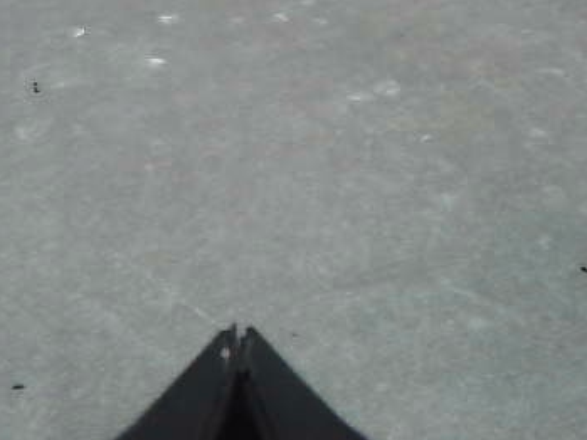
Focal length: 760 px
Q1. Estimate the real-world distance between the table seen at (360, 167) and the spot at pixel (465, 39). Roughly is fine.
A1. Roughly 16 centimeters.

Q2. The table seen at (360, 167) is how far from the camera? Roughly is fine.
A2. Roughly 38 centimeters from the viewpoint.

Q3. Less than 40 centimeters from the camera: is that where the spot at pixel (465, 39) is? (yes/no)
A3. No.

